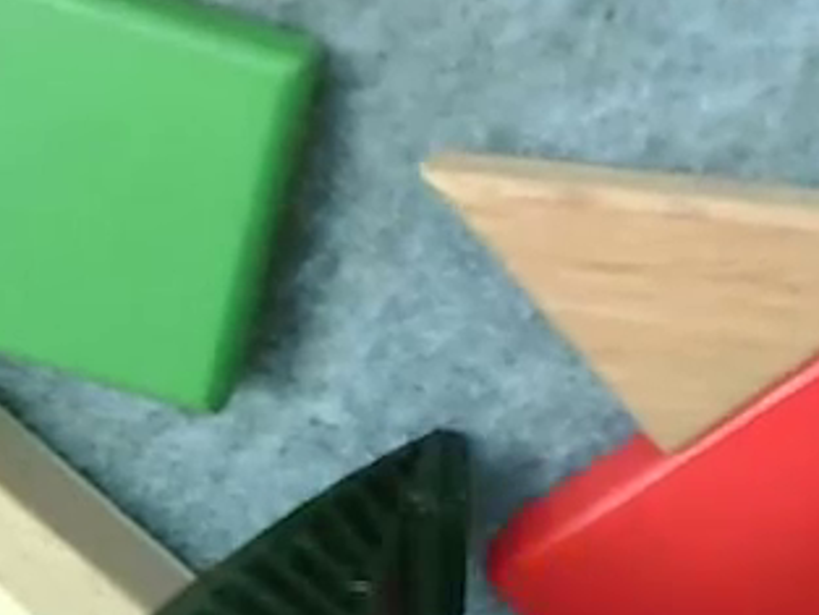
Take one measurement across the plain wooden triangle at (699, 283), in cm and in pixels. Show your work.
Real size ~ 2.5 cm
Opposite edges: (681, 445), (711, 179)
Apparent size = sqrt((711 - 681)**2 + (445 - 179)**2) = 268 px
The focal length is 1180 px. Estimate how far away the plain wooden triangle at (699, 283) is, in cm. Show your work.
Depth = focal length * real size / apparent size = 1180 * 2.5 / 268 = 11.0 cm
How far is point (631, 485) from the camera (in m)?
0.111
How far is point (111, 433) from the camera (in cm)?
12.3
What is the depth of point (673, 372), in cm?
10.5
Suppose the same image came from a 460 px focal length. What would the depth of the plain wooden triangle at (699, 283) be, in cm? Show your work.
Depth = focal length * real size / apparent size = 460 * 2.5 / 268 = 4.3 cm
